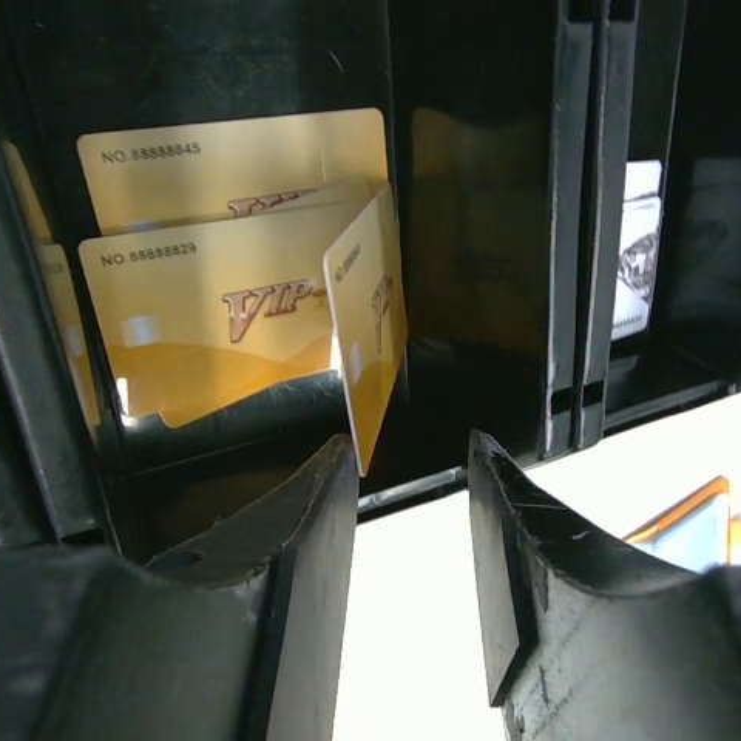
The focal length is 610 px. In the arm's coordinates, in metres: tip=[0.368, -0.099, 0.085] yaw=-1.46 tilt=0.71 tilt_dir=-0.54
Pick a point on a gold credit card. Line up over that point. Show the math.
Gold credit card: pixel (192, 173)
Spot straight below the gripper: (324, 374)
Gap right in the image ~ -0.036 m
Gap up in the image ~ 0.065 m
Image right, in the arm's axes = (cos(yaw), sin(yaw)) = (cos(-1.46), sin(-1.46)) = (0.111, -0.994)
Image up, in the arm's axes = (-sin(yaw), cos(yaw)) = (0.994, 0.111)
Move = gap right * image right + gap up * image up = -0.036 * (0.111, -0.994) + 0.065 * (0.994, 0.111) = (0.061, 0.043) m
New position = tip + move = (0.368, -0.099) + (0.061, 0.043) = (0.429, -0.056) m
Distance to move = sqrt(0.061**2 + 0.043**2) = 0.075 m
Lined up already (within 0.02 m)? 0.075 >= 0.02, so no
